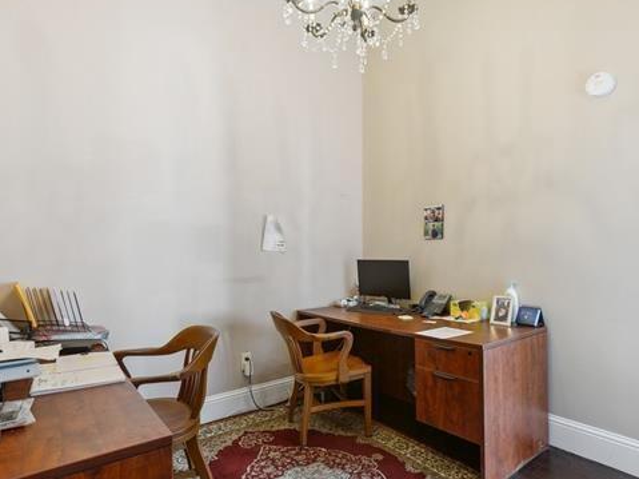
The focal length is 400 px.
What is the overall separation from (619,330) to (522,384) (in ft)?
1.96

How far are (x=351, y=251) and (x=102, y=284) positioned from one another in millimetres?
1975

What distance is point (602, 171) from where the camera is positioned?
6.94 ft

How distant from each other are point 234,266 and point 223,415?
3.48 ft

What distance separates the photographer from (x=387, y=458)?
222cm

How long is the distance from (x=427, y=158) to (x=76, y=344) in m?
2.58

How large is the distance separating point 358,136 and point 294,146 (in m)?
0.74

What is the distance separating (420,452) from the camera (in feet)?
7.45

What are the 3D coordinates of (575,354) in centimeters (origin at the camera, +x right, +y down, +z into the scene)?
(149, 67, 220)

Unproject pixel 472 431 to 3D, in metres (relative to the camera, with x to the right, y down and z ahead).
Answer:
(0.77, 0.96, 1.91)

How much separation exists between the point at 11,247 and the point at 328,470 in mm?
2055

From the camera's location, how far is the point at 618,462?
199cm

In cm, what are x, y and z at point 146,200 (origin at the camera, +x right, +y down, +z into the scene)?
(-110, -24, 259)

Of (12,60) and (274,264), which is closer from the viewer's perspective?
(12,60)

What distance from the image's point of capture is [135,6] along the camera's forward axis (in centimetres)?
259

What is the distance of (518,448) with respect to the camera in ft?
6.69

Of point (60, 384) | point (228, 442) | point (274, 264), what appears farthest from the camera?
point (274, 264)

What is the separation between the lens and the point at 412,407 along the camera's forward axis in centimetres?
298

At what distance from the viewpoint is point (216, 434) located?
256 centimetres

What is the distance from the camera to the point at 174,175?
8.82ft

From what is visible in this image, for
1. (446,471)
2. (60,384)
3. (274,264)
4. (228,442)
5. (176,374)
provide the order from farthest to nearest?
(274,264), (228,442), (446,471), (176,374), (60,384)

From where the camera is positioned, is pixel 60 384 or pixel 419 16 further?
pixel 419 16

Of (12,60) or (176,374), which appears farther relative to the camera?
(12,60)
